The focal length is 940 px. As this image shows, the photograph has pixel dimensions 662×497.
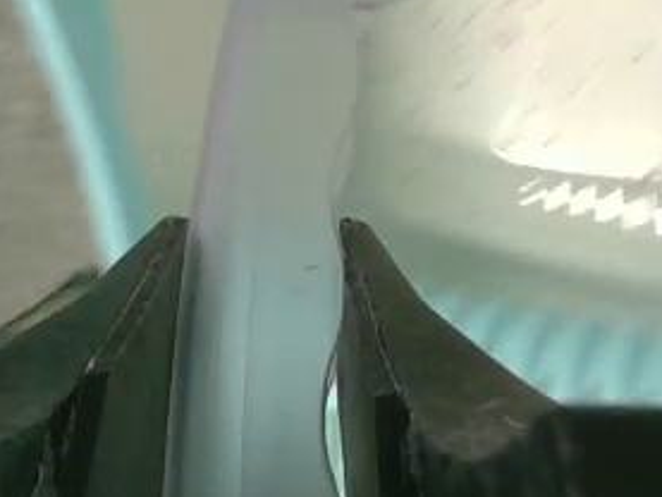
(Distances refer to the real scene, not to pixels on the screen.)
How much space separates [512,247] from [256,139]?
231 mm

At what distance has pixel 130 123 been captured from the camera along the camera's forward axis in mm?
298

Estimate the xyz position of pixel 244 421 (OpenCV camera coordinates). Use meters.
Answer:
(-0.011, 0.022, 0.122)

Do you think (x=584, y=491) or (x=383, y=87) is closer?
(x=584, y=491)

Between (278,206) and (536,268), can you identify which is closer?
(278,206)

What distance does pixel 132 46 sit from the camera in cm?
29.7

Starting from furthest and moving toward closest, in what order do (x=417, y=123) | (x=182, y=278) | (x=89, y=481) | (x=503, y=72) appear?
(x=417, y=123) → (x=503, y=72) → (x=182, y=278) → (x=89, y=481)

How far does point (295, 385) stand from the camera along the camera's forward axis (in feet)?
0.411

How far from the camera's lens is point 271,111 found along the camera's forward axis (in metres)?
0.142

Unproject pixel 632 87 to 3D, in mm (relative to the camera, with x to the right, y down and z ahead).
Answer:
(100, -54, 310)

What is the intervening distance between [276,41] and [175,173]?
0.549 feet

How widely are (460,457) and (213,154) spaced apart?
0.101 m

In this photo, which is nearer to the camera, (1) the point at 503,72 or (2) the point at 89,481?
(2) the point at 89,481

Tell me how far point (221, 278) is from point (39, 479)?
0.068 meters

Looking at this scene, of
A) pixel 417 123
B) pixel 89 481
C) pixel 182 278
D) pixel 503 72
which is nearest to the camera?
pixel 89 481

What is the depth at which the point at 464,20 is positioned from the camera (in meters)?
0.340

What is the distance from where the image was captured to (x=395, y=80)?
36.6cm

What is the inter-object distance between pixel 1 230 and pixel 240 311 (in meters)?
0.486

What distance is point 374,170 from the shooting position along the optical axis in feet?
1.268

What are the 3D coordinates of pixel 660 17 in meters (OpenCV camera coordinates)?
(0.106, -0.074, 0.297)

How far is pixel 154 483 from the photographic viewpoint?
0.359ft

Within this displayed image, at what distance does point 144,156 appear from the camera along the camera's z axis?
30.2 cm
